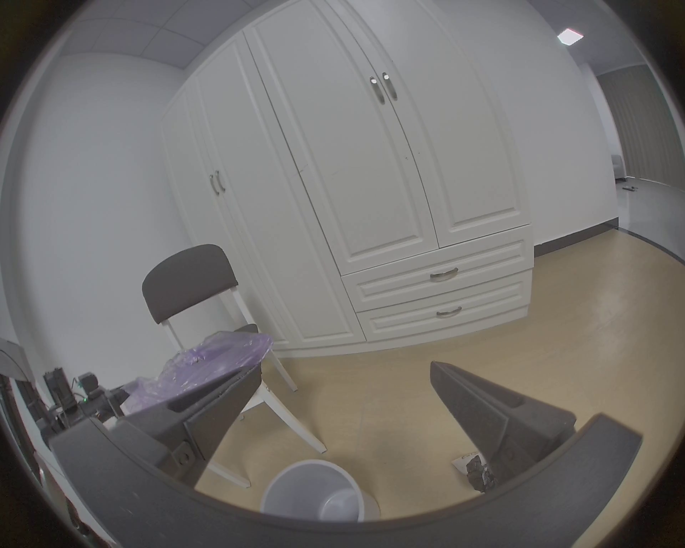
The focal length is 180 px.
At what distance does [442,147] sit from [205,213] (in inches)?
42.91

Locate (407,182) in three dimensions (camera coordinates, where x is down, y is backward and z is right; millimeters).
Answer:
(-311, -569, 218)

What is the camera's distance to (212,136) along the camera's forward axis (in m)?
0.62

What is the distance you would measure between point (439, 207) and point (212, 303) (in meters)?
1.44

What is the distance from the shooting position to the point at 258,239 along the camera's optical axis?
78.3cm

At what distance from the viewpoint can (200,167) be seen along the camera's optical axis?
0.70 metres

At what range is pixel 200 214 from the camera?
2.637ft

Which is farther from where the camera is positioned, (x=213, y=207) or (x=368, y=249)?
(x=213, y=207)

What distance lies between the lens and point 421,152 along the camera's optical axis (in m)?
0.52

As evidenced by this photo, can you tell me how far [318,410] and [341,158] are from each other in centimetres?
98.8

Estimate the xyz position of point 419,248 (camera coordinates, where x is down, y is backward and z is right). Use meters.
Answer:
(-0.096, -0.646, 0.282)

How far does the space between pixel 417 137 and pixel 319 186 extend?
0.39 metres

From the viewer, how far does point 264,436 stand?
59.6 centimetres

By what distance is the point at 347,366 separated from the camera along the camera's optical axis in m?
0.88

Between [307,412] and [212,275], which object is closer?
[212,275]

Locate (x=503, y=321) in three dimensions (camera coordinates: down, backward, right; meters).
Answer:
(0.214, -0.673, 0.738)

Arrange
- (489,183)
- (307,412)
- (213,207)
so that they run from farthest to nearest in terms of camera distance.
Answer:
(213,207)
(307,412)
(489,183)

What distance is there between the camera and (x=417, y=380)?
2.132 ft

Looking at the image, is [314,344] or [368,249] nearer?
[368,249]

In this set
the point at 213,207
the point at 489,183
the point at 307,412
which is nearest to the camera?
the point at 489,183

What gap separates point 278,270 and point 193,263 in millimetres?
361

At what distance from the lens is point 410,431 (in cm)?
47.4

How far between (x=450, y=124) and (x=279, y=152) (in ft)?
2.04
